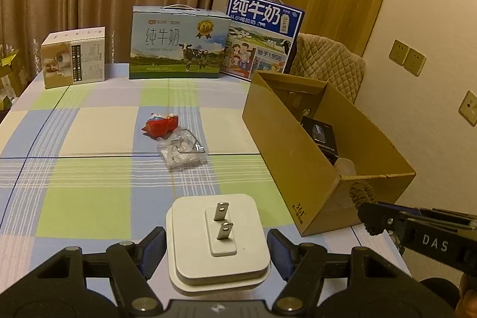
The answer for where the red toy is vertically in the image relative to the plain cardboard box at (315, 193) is up.
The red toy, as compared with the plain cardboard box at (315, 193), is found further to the left in the image.
